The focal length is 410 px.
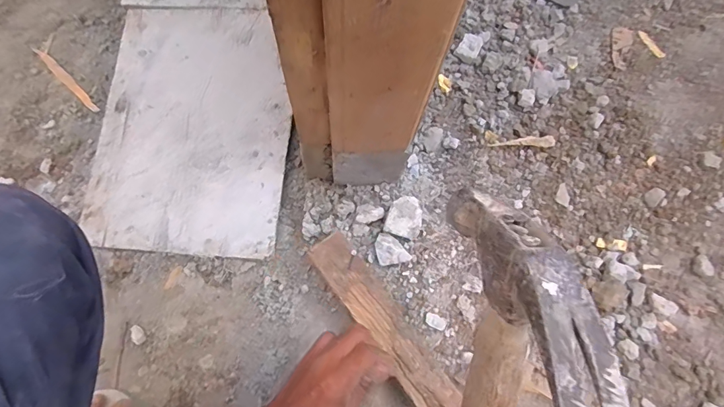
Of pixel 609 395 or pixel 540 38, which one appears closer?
pixel 609 395

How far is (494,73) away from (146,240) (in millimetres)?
583

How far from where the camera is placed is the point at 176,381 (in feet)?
1.848

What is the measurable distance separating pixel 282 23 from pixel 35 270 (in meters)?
0.235

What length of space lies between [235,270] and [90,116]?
36.2 centimetres

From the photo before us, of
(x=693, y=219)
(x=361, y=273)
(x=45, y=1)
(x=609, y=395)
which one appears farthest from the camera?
(x=45, y=1)

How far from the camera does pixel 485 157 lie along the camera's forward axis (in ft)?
1.989

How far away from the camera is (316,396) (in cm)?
39.1

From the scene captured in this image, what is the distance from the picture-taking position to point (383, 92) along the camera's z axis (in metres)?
0.359

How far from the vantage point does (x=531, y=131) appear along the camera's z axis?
24.48 inches

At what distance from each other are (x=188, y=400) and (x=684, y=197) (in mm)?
779

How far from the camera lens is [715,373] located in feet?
1.850

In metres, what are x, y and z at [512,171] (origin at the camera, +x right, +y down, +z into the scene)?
(0.223, -0.047, 0.606)

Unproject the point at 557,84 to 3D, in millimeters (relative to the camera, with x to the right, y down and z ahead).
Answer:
(302, -184, 634)

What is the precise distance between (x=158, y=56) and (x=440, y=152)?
0.481 m

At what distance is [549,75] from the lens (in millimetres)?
639

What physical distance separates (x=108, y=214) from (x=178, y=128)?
164 millimetres

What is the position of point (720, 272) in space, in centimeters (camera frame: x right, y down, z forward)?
(53.1, 10.2, 60.8)

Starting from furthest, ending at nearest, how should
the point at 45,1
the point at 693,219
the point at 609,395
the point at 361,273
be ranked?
the point at 45,1, the point at 693,219, the point at 361,273, the point at 609,395

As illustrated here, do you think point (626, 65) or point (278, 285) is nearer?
point (278, 285)

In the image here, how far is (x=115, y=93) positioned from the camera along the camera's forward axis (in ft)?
2.163

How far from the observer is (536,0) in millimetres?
700
